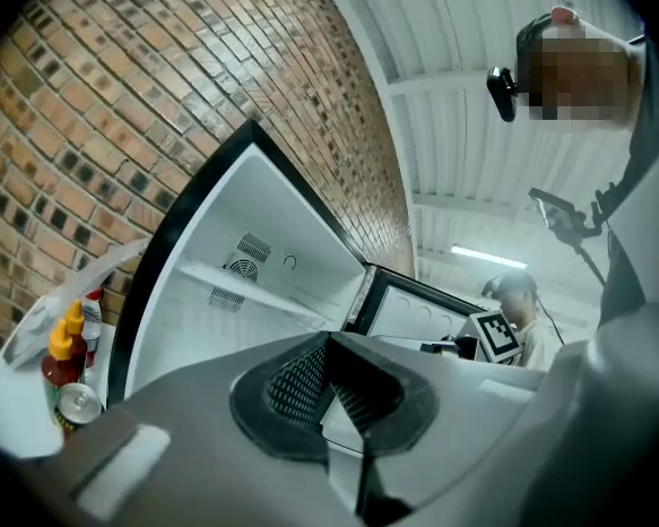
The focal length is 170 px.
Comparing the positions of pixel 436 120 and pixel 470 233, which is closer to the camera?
pixel 436 120

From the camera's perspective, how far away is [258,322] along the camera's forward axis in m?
0.46

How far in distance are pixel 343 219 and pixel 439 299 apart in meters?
0.67

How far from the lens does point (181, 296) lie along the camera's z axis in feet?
0.95

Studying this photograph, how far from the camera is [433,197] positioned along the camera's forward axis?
6.839 ft

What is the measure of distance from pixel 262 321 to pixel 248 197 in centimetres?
35.8

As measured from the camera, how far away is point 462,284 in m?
3.44

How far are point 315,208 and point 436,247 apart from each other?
3.72 metres

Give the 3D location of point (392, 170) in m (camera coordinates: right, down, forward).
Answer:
(0.555, -0.804, 1.314)

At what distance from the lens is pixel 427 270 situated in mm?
3778

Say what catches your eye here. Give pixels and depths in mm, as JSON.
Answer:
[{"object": "fan grille", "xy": [242, 269], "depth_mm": 380}]

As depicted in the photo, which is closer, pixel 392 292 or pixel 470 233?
pixel 392 292

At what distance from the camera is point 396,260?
208.3 cm

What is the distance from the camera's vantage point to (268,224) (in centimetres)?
37.6

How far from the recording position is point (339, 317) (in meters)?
0.42

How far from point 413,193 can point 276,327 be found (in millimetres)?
2525

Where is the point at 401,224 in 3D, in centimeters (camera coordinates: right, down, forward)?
(84.8, -44.9, 188.2)

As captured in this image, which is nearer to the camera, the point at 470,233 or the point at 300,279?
the point at 300,279
